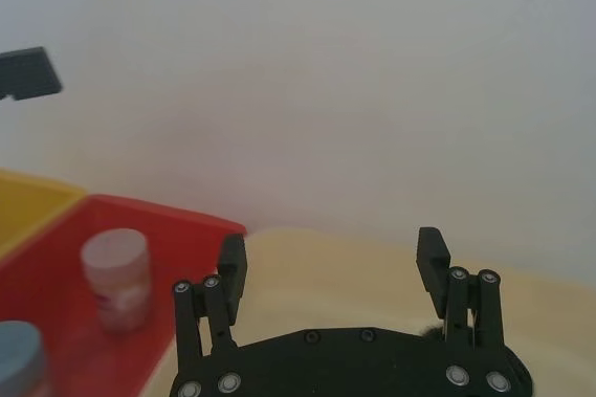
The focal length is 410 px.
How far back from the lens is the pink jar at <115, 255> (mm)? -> about 330 mm
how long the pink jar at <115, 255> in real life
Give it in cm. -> about 8.9 cm
